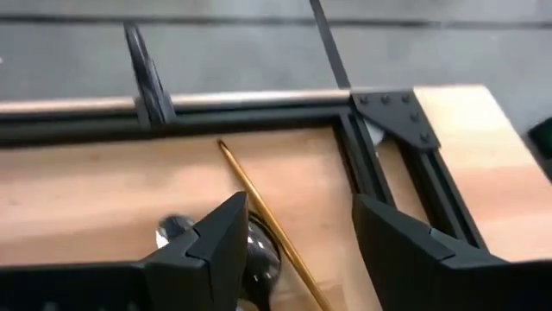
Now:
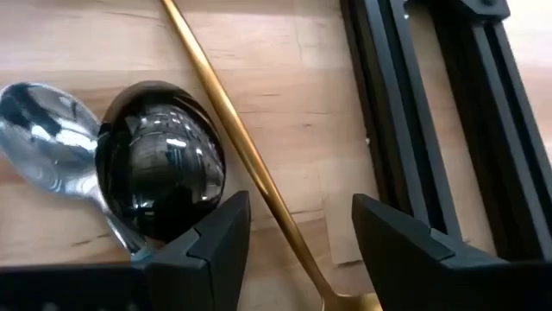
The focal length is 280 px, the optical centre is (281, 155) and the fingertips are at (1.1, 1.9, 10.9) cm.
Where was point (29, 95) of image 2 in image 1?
[177, 220]
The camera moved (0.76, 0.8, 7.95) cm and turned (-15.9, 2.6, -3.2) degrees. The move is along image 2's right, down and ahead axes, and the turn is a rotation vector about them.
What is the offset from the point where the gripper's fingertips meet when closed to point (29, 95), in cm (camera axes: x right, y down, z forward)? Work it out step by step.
In image 1: (177, 220)
Lens distortion: small
With the camera's turn undone = (177, 220) rotated by (15.9, -2.6, 3.2) degrees = (163, 135)
Shift in x = 163 − 29 = 134 px
Pixels from centre = 163 − 281 = -118 px
Depth = (focal length × move right − pixels from centre × move ahead) ÷ shift = (280 × 0.76 − (-118) × 7.95) ÷ 134 = (212.8 − (-938.1)) ÷ 134 = 1150.9 ÷ 134 = 8.6 cm
Right of the camera = (x − centre x) × depth ÷ focal length = (29 − 281) × 8.6 ÷ 280 = -7.7 cm
Down from the camera = (y − centre y) × depth ÷ focal length = (95 − 155) × 8.6 ÷ 280 = -1.8 cm
Offset = (right, down, depth) − fingertips = (-7.7, -1.8, 8.6) − (1.1, 1.9, 10.9) = (-8.8, -3.7, -2.3) cm
Would closing now pinch that exact spot? no
